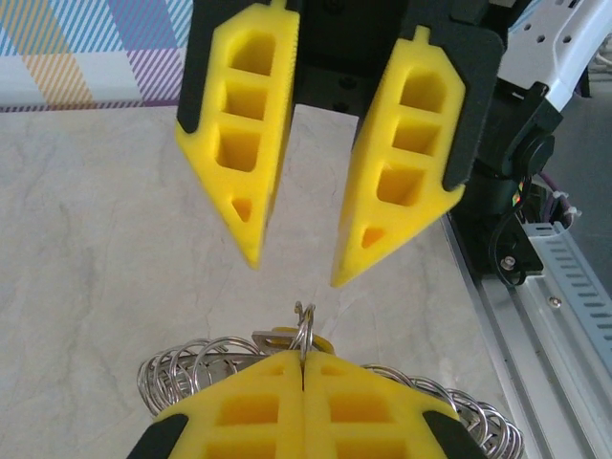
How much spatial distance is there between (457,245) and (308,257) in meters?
0.160

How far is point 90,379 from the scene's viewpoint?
0.313m

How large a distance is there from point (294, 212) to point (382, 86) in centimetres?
35.2

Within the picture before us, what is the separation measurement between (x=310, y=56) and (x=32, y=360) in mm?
356

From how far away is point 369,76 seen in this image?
130mm

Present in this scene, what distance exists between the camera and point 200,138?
8.9 cm

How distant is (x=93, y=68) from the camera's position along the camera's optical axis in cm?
63.2

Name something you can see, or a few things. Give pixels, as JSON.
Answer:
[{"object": "keyring", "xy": [306, 324]}]

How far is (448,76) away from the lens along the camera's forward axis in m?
0.089

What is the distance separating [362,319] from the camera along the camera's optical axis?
342 millimetres

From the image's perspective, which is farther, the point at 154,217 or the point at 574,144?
the point at 574,144

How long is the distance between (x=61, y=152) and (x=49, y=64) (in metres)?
0.200

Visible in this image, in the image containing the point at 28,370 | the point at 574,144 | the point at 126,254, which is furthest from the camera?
the point at 574,144

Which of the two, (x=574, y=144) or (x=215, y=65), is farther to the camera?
(x=574, y=144)

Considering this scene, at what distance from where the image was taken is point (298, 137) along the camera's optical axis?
0.548 meters

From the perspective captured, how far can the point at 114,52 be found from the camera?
614mm

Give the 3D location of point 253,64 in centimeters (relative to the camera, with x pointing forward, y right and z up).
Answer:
(9.6, -1.2, 4.3)

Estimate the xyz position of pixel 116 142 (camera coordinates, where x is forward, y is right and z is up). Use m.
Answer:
(0.556, -0.275, 0.131)
